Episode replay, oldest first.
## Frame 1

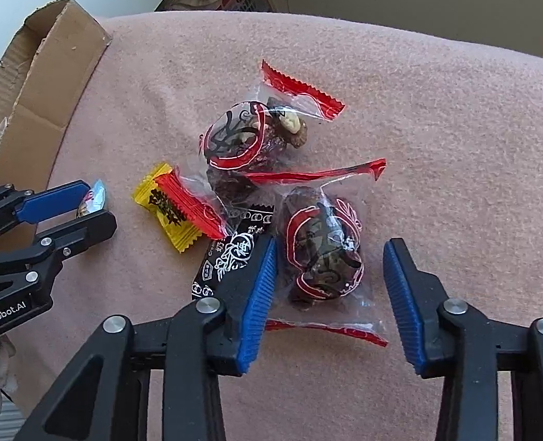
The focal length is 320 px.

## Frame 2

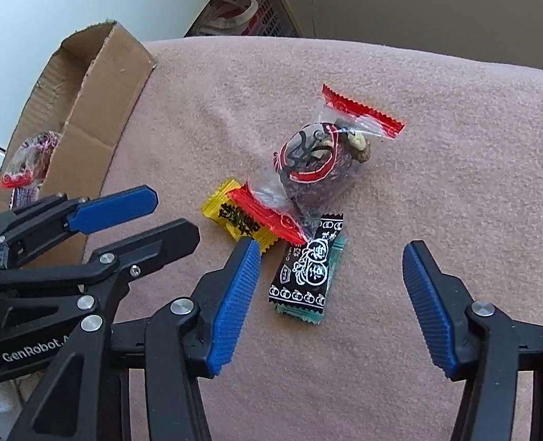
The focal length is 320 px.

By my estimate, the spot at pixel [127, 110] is 26.5cm from the camera.
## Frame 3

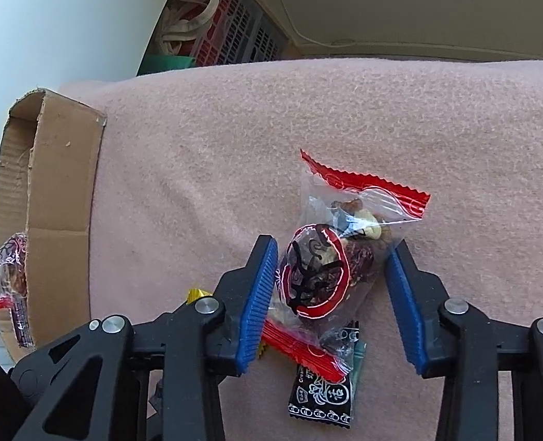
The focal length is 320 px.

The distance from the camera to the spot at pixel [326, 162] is 14.3cm.
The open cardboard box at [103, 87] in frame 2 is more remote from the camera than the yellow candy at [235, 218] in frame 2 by 4.4cm.
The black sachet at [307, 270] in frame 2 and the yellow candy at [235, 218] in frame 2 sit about 5.6cm from each other.
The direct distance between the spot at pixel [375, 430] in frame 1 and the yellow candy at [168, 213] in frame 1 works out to 14.7cm.
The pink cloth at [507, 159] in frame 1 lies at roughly 11.4cm from the camera.
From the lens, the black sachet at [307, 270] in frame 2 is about 15.5cm away.
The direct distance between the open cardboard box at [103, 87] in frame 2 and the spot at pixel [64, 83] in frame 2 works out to 16.3cm.
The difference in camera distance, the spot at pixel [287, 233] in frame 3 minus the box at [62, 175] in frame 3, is -5.4cm.
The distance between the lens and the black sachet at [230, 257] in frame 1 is 13.5cm.
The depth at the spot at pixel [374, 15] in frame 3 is 58.8cm.
